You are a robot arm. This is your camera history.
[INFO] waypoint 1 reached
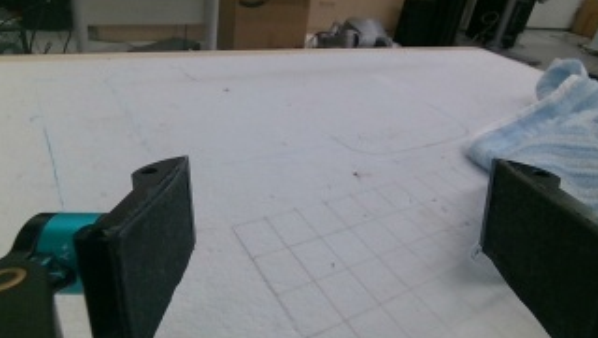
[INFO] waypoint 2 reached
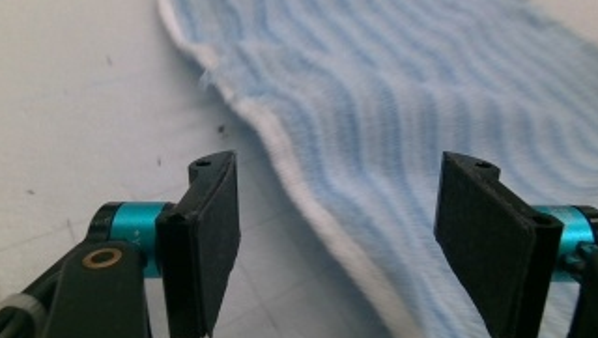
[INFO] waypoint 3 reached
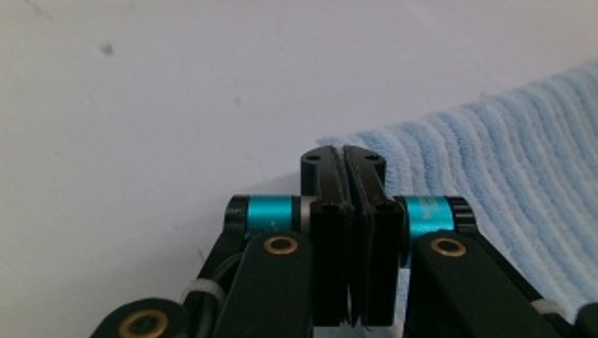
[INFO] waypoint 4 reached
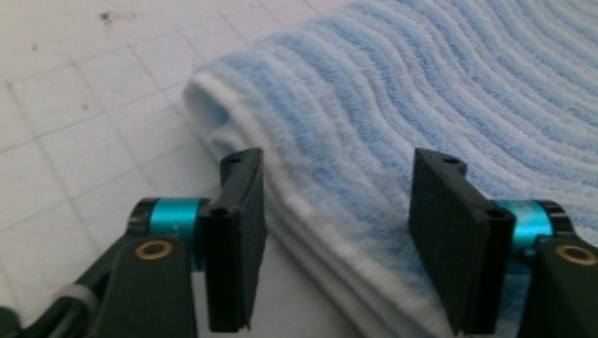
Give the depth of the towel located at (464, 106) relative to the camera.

13.6 centimeters

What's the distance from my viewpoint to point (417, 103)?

13.4 centimeters

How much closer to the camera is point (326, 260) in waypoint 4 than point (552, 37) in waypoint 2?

15.5 centimeters

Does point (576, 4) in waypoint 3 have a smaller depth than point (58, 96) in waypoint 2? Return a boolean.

false

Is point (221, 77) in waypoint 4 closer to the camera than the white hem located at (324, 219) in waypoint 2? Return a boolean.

true

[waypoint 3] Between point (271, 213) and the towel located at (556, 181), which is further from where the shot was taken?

the towel located at (556, 181)

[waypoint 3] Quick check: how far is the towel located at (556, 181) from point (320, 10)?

15.0 centimeters

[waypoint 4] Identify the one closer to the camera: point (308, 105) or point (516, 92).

point (308, 105)

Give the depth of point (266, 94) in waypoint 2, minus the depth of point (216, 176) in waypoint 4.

4.1 centimeters

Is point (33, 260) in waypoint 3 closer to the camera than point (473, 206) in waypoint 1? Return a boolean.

true

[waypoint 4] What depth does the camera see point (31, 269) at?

9.9 centimeters

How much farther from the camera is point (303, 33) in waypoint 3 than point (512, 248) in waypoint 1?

12.2 centimeters

